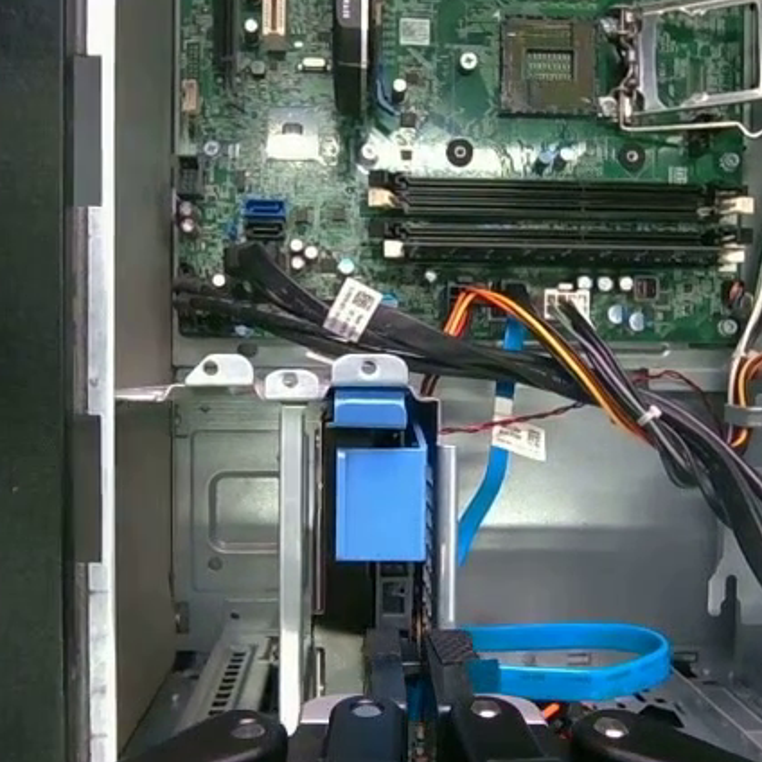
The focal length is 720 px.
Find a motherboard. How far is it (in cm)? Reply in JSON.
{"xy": [394, 110], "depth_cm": 29.5}
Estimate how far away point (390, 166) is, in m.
0.30
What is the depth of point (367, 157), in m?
0.30
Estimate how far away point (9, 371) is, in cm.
14.5
